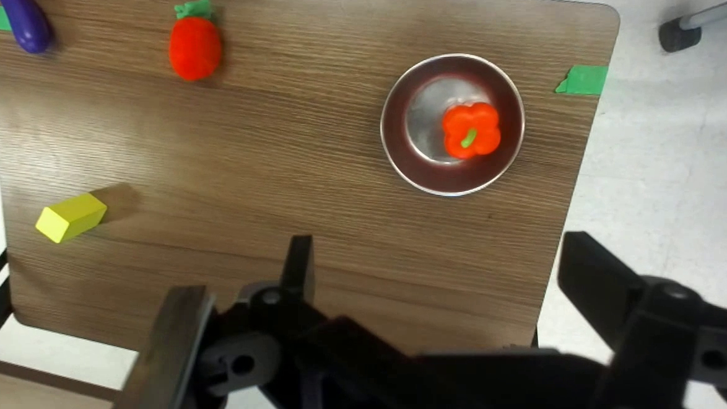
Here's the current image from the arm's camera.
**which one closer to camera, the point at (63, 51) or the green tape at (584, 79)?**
green tape at (584, 79)

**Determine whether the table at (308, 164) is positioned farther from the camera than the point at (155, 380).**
yes

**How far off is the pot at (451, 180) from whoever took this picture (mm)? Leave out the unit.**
431

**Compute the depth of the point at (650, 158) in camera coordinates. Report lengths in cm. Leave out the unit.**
115.5

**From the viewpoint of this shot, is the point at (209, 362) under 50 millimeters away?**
no

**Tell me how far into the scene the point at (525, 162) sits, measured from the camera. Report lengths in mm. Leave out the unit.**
429

